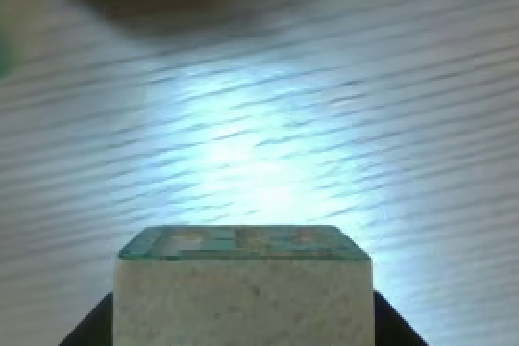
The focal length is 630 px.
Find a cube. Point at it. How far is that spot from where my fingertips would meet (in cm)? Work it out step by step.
Where the fingertips would meet: at (226, 327), depth ~ 9.5 cm
Cube: at (243, 298), depth ~ 7.2 cm
Forward = object depth - fingertip depth = 7.2 - 9.5 = -2.3 cm
Right of the fingertips ~ 0.2 cm
Down from the fingertips ~ -1.1 cm
Straight-line distance = sqrt(forward**2 + right**2 + down**2) = sqrt((-2.3)**2 + 0.2**2 + (-1.1)**2) = 2.6 cm
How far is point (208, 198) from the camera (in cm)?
14.8
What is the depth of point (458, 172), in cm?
14.9
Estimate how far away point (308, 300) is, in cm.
7.3
